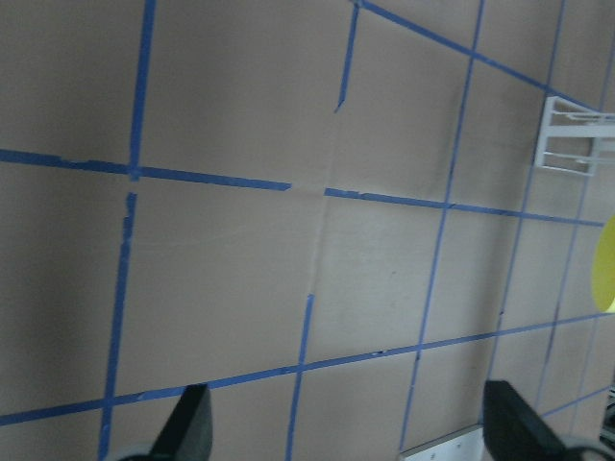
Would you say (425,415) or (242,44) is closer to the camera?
(242,44)

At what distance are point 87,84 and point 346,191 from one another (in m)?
0.33

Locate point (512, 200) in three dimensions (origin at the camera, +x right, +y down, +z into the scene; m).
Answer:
(0.382, -0.061, 0.841)

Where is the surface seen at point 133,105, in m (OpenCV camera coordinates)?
(-0.169, -0.121, 0.425)

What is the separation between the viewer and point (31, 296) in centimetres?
40.1

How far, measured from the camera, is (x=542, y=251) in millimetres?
941

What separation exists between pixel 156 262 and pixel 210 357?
135mm

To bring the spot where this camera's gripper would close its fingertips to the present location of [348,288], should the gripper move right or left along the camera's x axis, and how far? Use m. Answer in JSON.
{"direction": "right", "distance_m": 0.042}

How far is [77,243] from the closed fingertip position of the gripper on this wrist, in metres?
0.35

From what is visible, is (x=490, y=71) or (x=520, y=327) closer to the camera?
(x=490, y=71)

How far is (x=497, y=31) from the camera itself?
72.8cm

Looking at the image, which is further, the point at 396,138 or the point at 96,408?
the point at 396,138

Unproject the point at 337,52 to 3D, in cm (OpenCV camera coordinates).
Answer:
(3.4, -22.3, 55.0)

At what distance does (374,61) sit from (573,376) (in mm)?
1009

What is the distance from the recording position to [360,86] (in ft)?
1.91

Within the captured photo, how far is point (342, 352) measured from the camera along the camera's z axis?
64.6cm

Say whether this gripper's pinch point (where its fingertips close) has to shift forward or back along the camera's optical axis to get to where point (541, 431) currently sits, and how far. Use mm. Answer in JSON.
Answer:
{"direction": "back", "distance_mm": 47}

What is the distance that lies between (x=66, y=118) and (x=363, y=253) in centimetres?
40.1

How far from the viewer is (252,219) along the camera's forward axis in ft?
1.71

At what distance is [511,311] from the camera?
2.983 ft

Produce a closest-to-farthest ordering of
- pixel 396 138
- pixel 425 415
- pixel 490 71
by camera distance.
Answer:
1. pixel 396 138
2. pixel 490 71
3. pixel 425 415

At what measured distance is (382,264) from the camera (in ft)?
2.18

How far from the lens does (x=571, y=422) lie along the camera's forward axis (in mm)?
1188

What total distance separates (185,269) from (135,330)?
0.263ft

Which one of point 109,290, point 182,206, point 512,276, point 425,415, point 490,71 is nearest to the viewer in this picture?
point 109,290

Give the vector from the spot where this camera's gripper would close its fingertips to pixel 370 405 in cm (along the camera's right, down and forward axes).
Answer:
(8.3, 21.6, 54.1)

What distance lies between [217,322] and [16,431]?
0.696 ft
